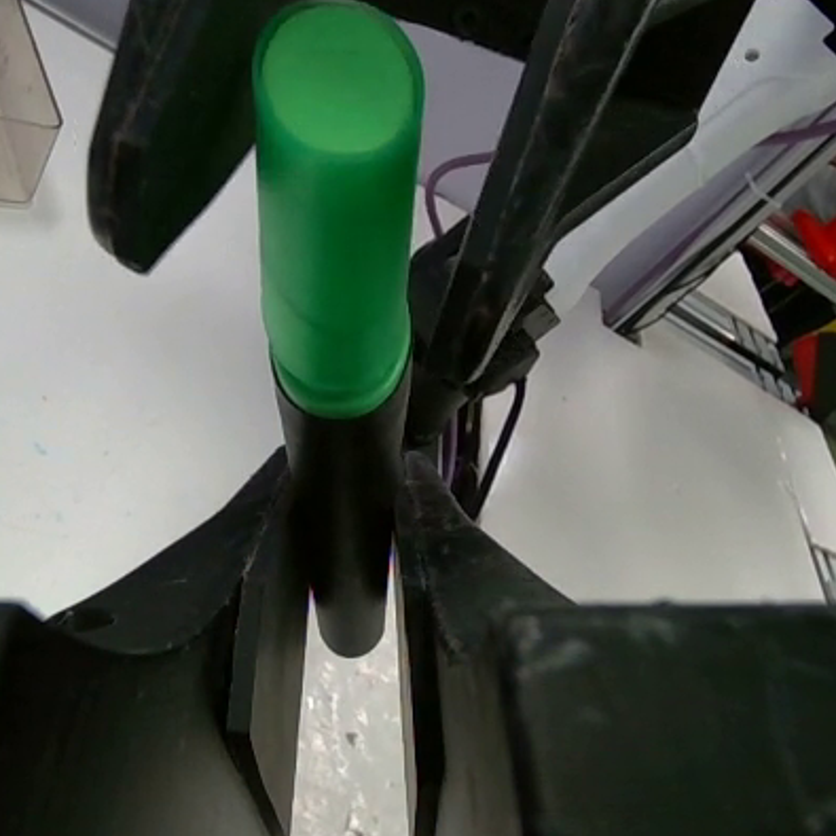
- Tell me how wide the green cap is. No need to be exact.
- 14 mm
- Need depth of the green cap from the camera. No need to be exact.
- 71 mm
